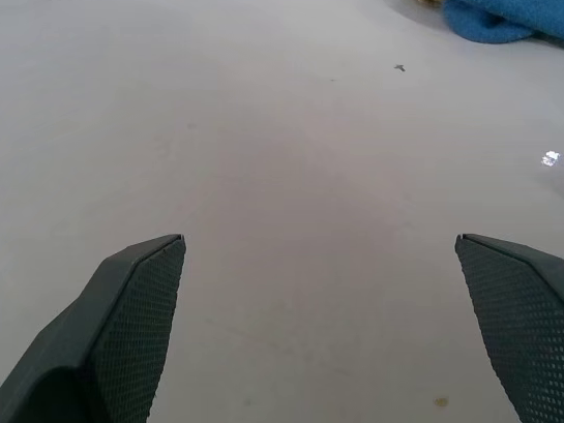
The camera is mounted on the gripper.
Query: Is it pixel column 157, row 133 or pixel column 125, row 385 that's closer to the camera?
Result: pixel column 125, row 385
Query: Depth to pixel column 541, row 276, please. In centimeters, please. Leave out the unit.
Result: 7.0
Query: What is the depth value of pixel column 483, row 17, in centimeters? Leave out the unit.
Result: 31.6
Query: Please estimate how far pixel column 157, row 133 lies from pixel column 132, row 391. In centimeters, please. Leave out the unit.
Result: 17.4
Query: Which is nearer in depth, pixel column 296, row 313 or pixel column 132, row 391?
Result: pixel column 132, row 391
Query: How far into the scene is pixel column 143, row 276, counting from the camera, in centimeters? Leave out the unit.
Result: 7.4
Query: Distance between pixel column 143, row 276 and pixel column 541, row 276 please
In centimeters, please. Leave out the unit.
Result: 7.1
